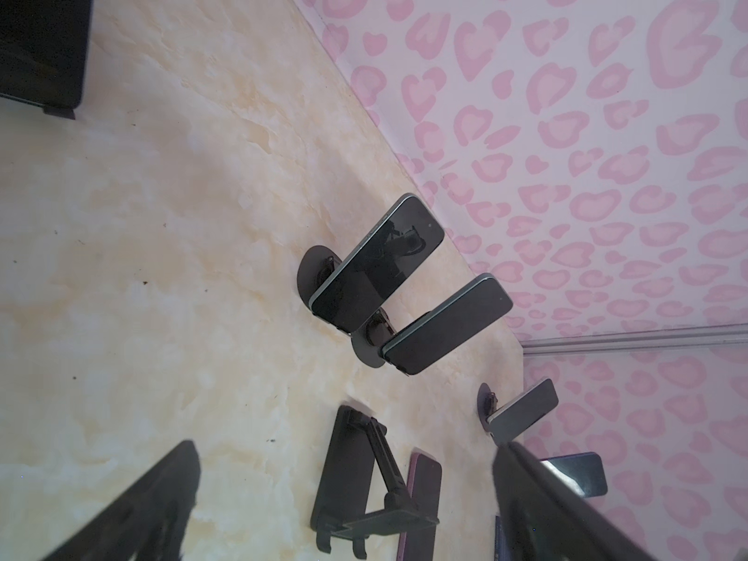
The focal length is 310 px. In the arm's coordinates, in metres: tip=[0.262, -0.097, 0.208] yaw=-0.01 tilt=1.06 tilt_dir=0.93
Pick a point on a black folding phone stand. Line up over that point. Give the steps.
Black folding phone stand: pixel (359, 447)
Spot straight below the gripper: (137, 422)
Gap right in the image ≈ 0.226 m
Gap up in the image ≈ -0.040 m
Image right, in the arm's axes = (cos(yaw), sin(yaw)) = (cos(-0.01), sin(-0.01)) = (1.000, -0.010)
Image up, in the arm's axes = (-sin(yaw), cos(yaw)) = (0.010, 1.000)
Move = gap right · image right + gap up · image up = 0.226 · (1.000, -0.010) + (-0.040) · (0.010, 1.000) = (0.226, -0.042) m
Target = tip + move = (0.262, -0.097) + (0.226, -0.042) = (0.488, -0.139) m
Length of the move = √(0.226² + (-0.042)²) = 0.230 m
Already lined up (within 0.02 m)? 0.230 ≥ 0.02, so no
